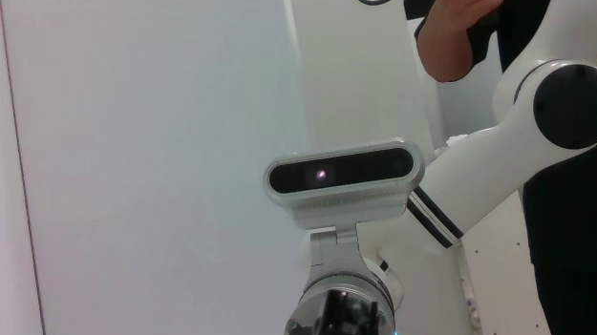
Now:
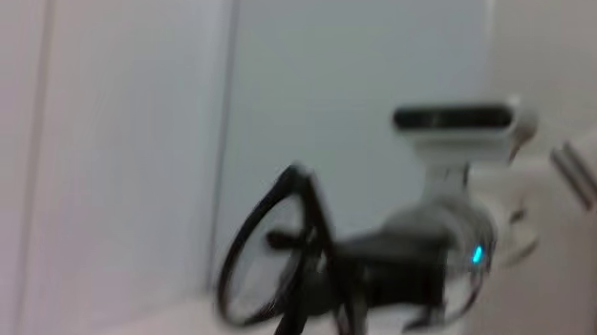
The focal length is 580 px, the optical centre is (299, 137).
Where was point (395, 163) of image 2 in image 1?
[243, 258]
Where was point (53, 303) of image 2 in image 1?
out of view
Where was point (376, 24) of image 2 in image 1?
[179, 113]
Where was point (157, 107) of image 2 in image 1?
out of view
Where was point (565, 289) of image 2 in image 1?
[434, 309]
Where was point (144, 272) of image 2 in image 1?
out of view
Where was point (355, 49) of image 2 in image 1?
[163, 145]
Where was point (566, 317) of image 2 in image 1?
out of view
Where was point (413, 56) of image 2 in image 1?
[228, 138]
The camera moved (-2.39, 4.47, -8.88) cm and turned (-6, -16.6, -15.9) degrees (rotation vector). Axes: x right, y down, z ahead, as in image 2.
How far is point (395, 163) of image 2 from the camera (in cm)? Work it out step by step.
In image 1: (243, 258)
Lens distortion: small
With the camera's turn undone = (243, 258) rotated by (6, 16.6, 15.9) degrees = (387, 200)
Disparity in y = 200 − 163 = 37 px
Pixels from centre = 200 − 137 = 63 px
Depth = (focal length × move down − pixels from centre × move ahead) / disparity = (580 × 4.47 − 63 × (-8.88)) / 37 = (2592.6 − (-559.44)) / 37 = 3152.04 / 37 = 85.2 cm
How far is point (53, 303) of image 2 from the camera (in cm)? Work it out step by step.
In image 1: out of view, so can't triangulate
Depth by eye ≈ 60.3 cm
